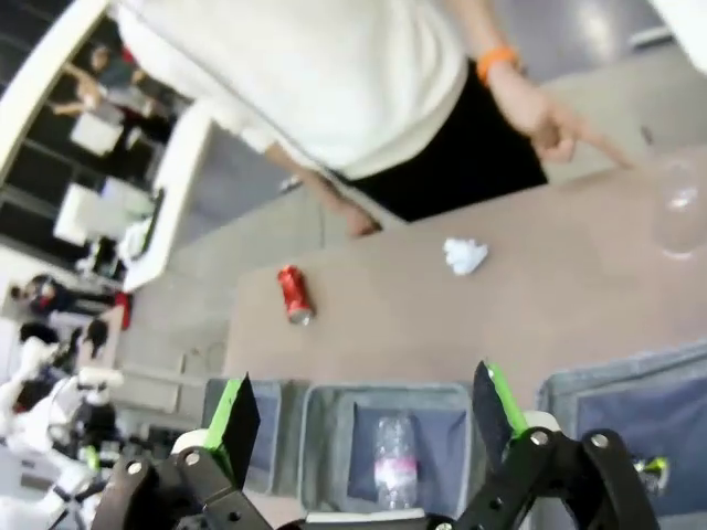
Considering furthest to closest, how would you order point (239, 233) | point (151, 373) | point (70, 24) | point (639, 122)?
point (70, 24) → point (239, 233) → point (151, 373) → point (639, 122)

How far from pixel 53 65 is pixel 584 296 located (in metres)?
6.620

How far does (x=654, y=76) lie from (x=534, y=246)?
4.675ft

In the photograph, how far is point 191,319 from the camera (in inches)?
125.20

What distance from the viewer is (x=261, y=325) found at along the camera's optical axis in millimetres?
920

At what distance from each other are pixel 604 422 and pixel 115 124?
6.349m

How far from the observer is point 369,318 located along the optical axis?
2.302 ft

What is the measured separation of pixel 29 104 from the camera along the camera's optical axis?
417.4cm

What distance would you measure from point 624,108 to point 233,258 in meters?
2.712

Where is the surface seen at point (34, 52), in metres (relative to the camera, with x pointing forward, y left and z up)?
(3.828, 4.546, 3.191)

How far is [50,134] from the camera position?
15.282 feet

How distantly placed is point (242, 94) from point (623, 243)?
55.4 centimetres

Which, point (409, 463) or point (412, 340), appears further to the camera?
point (412, 340)

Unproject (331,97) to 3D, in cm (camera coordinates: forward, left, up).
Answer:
(51.5, 2.5, 24.0)

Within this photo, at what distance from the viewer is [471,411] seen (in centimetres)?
50.3

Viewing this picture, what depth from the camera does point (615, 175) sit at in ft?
1.519

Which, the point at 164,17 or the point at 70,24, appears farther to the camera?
the point at 70,24

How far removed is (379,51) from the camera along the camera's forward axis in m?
0.477

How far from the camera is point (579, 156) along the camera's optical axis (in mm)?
1392

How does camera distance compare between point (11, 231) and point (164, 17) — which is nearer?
point (164, 17)

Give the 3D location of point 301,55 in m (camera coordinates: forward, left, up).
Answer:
(0.464, 0.063, 0.279)

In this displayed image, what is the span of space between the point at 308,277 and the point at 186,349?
2.651 m

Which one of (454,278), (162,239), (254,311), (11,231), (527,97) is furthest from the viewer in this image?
(11,231)
